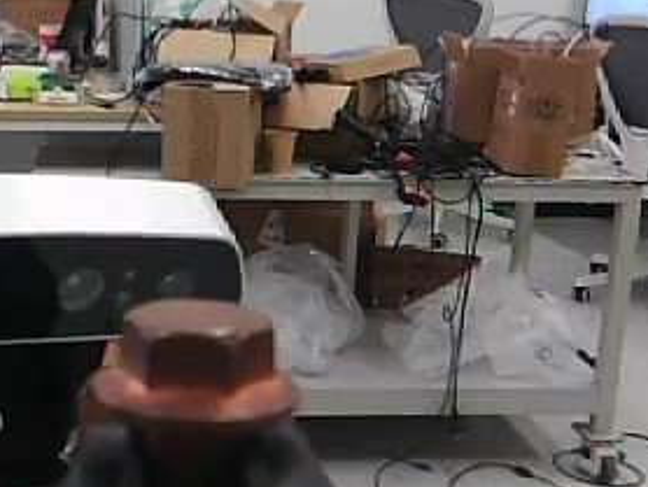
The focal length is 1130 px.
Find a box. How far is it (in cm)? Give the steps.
Location: (213, 120)
Edges: (164, 133), (257, 137)
Size in pixels = √((257 − 164)² + (137 − 133)²) = 93 px
True size ≈ 17.6 cm
Distance from the camera = focal length × true size / size in pixels = 1130 × 17.6 / 93 = 213.8 cm
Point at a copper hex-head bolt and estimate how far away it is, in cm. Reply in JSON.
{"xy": [196, 383], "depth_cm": 10.0}
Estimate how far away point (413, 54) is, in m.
2.460
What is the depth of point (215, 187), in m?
2.131
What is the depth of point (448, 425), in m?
2.535
